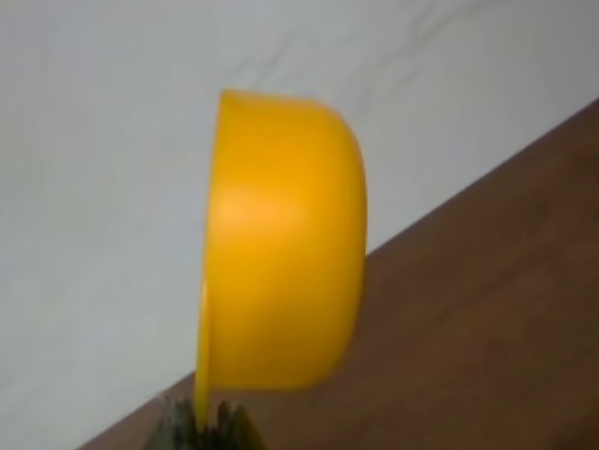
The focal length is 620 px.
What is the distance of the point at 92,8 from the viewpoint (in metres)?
0.415

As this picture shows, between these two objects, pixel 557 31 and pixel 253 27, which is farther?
pixel 557 31

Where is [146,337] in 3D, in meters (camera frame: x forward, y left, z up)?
(0.579, 0.146, -0.107)

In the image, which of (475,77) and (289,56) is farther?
(475,77)

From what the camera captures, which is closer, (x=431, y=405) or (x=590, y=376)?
(x=590, y=376)

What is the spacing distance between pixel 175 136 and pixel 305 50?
118 mm

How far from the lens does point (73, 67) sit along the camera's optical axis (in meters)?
0.433

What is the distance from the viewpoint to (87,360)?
58.3cm

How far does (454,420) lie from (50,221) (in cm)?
33.9

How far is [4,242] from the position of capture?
0.501m

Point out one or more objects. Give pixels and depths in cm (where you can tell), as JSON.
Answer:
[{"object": "table", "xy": [525, 337], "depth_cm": 41.7}, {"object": "scoop", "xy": [280, 267]}]

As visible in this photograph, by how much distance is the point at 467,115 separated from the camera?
50.6 centimetres

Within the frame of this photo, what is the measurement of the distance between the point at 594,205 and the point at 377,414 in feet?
0.673

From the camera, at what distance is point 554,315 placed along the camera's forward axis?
1.361 ft

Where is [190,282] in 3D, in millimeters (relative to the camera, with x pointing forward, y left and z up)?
(552, 99, -51)

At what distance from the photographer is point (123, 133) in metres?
0.466

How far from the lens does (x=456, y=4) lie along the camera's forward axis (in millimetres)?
456

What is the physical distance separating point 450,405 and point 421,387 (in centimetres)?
2.6
